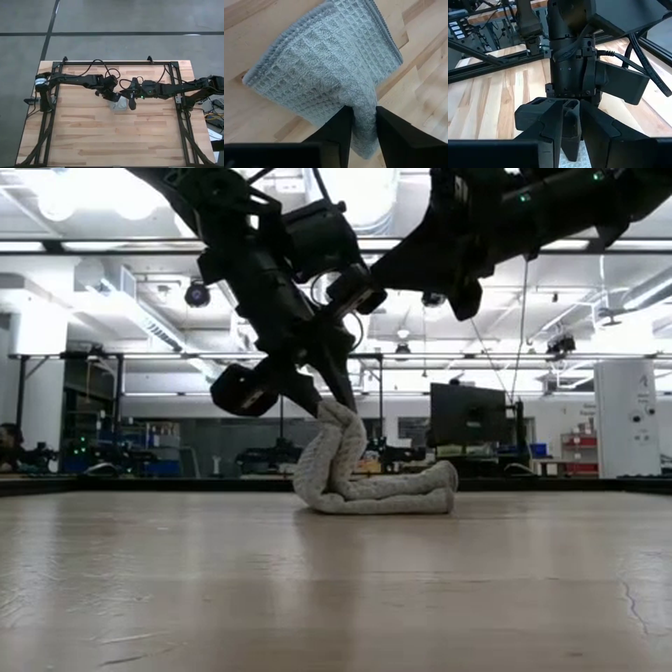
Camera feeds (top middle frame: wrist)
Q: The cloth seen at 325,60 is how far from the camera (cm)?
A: approximately 11.0 cm
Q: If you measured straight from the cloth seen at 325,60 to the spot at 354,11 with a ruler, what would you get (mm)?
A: approximately 71 mm
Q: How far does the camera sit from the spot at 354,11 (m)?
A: approximately 0.147 m
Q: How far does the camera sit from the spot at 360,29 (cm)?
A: approximately 15.3 cm
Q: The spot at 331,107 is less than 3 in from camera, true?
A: no
